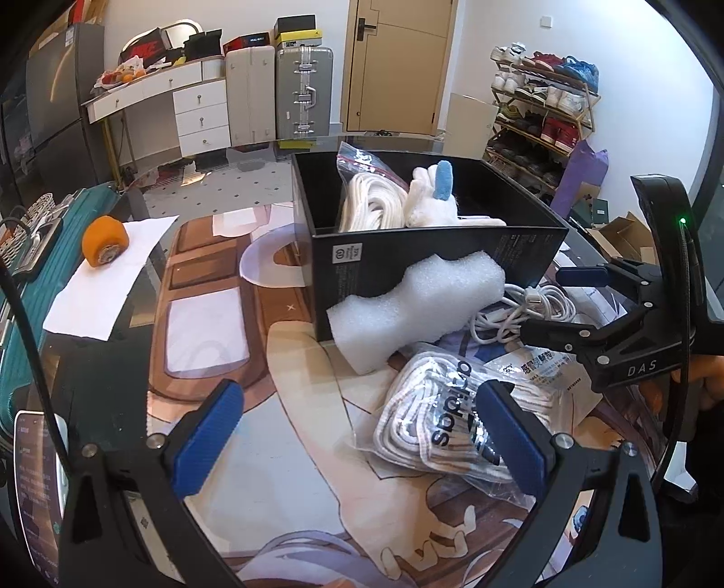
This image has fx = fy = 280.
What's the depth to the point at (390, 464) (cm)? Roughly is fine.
12 cm.
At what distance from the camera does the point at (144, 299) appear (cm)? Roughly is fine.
17 cm.
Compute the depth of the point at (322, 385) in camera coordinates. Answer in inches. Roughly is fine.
6 in.
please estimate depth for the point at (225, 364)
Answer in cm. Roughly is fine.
15 cm.
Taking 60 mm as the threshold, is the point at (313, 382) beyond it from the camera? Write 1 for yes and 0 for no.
1
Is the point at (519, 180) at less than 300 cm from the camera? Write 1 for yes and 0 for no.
1
